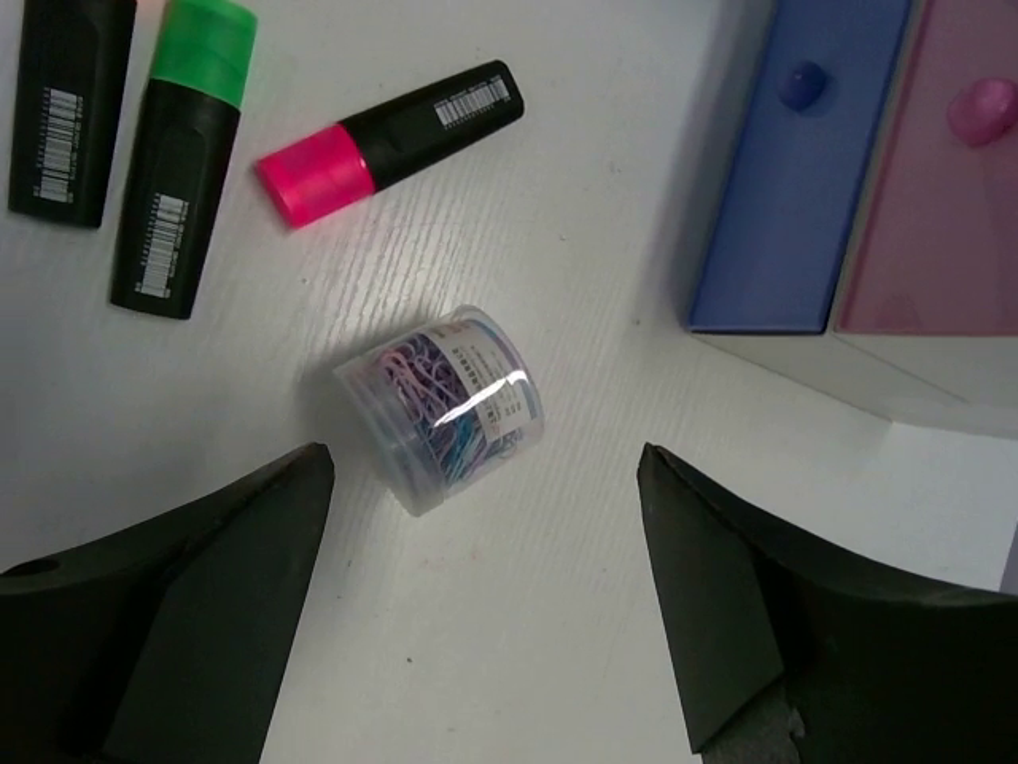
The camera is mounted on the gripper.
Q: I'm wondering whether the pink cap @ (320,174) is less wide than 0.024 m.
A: No.
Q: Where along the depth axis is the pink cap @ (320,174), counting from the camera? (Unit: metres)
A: 0.214 m.
